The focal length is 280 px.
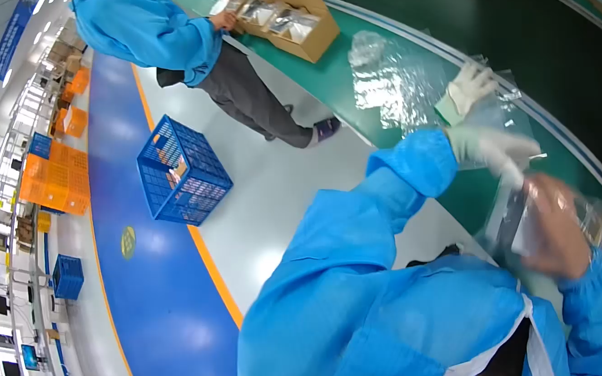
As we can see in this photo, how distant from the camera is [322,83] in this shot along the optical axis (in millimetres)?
807

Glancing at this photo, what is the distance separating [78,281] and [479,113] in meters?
6.292

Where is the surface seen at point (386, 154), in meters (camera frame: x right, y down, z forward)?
(0.118, -0.043, 0.371)

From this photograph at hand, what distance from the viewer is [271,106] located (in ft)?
4.543

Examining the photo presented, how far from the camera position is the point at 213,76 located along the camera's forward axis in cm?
105.3

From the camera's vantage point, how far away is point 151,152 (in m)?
2.261

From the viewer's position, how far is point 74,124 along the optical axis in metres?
5.849

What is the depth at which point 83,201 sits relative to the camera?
4194 mm

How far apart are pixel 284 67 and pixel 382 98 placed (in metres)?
0.415

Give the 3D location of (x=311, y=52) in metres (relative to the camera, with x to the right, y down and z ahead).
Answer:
(0.038, -0.407, 0.772)

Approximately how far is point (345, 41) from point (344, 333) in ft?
2.691

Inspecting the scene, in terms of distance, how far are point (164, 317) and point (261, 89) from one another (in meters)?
2.325

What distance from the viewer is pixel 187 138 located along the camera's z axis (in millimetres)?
2072

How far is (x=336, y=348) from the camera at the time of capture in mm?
164

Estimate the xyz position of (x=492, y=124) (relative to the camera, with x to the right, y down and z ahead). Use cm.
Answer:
(45.1, -12.9, 52.8)

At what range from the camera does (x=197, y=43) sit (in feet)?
2.760
